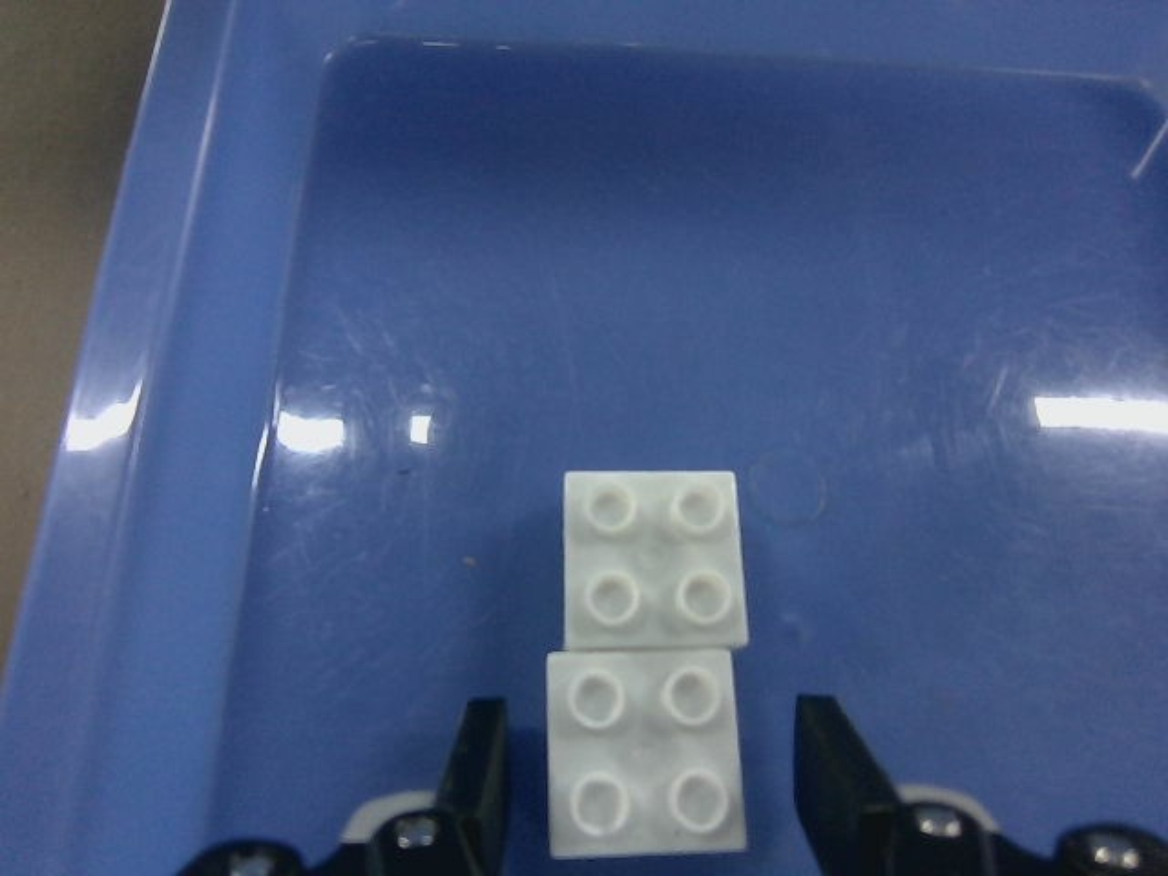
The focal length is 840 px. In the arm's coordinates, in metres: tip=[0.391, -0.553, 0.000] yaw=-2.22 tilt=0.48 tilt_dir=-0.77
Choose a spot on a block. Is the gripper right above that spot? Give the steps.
Block: pixel (643, 721)
Spot straight below the gripper: (652, 749)
Error right in the image ≈ -0.004 m
Error up in the image ≈ 0.003 m
Image right, in the arm's axes = (cos(yaw), sin(yaw)) = (cos(-2.22), sin(-2.22)) = (-0.605, -0.797)
Image up, in the arm's axes = (-sin(yaw), cos(yaw)) = (0.797, -0.605)
Move = error right × image right + error up × image up = -0.004 × (-0.605, -0.797) + 0.003 × (0.797, -0.605) = (0.005, 0.001) m
Goal = tip + move = (0.391, -0.553) + (0.005, 0.001) = (0.396, -0.552) m
Length of the move = √(0.005² + 0.001²) = 0.005 m
Lined up (within 0.02 m)? 0.005 < 0.02, so yes
